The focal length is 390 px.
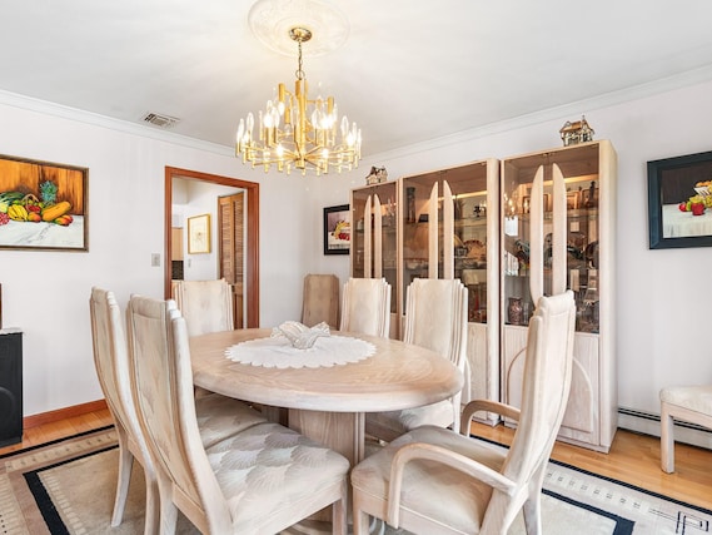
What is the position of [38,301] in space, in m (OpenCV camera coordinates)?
(-2.30, 0.24, 2.82)

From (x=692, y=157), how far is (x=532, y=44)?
129 cm

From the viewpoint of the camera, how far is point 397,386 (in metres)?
1.36

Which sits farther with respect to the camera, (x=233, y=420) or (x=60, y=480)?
(x=60, y=480)

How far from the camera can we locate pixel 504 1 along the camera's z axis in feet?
5.86

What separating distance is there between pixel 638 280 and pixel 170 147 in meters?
3.86

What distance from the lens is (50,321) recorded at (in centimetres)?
287

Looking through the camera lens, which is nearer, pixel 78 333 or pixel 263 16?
pixel 263 16

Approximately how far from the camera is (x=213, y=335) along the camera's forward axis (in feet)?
7.88

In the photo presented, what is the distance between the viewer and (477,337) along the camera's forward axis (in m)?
2.99

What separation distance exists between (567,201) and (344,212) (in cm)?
233

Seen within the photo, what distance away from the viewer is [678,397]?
7.07 feet

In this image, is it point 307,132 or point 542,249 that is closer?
point 307,132

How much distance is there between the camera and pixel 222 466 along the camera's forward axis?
4.35ft

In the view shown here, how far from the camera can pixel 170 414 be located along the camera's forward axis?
43.2 inches

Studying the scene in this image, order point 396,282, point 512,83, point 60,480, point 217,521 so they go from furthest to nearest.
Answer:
1. point 396,282
2. point 512,83
3. point 60,480
4. point 217,521

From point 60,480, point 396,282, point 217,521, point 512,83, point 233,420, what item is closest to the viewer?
point 217,521

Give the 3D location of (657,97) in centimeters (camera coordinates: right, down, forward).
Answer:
(198, -112, 262)

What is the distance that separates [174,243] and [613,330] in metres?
5.81

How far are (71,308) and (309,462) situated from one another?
103 inches

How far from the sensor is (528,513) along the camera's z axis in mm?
1318

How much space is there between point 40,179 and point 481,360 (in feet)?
11.4

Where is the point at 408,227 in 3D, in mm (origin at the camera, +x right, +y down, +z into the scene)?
(462, -354, 3488)
